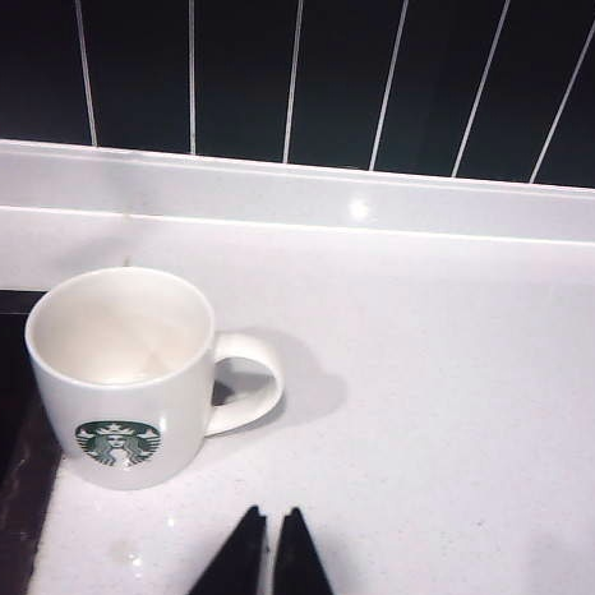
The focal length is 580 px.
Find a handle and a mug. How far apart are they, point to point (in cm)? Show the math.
Handle: at (229, 415), depth ≈ 33.8 cm
Mug: at (124, 344), depth ≈ 33.2 cm
Offset in the image plane ≈ 7.2 cm
Depth offset = 33.8 − 33.2 = 0.6 cm
Distance = √(offset in the image plane² + depth offset²) = √(7.2² + 0.6²) = 7.2 cm
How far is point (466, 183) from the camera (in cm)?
53.6
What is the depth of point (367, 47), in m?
0.454
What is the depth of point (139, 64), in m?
0.439
